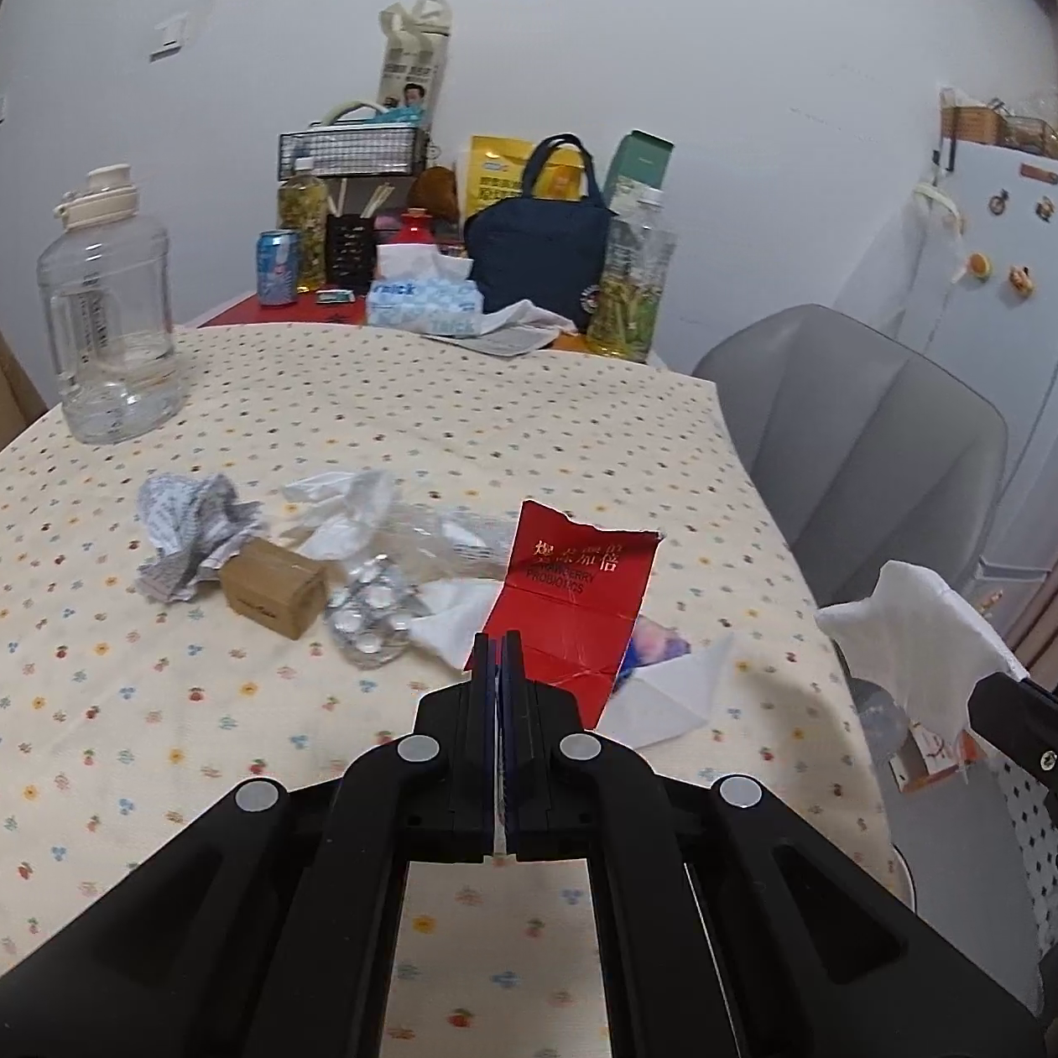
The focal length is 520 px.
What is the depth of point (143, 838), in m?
0.138
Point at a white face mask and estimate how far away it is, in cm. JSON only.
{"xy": [912, 643], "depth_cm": 12.7}
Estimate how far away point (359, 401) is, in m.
0.445
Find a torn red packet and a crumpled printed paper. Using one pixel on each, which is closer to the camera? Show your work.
Torn red packet: pixel (572, 601), depth: about 16.4 cm
Crumpled printed paper: pixel (190, 526), depth: about 22.0 cm
Comparison: 16.4 < 22.0
Closer to the camera: torn red packet
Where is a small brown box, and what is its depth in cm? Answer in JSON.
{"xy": [274, 589], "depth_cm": 22.4}
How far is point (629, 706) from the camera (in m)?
0.194
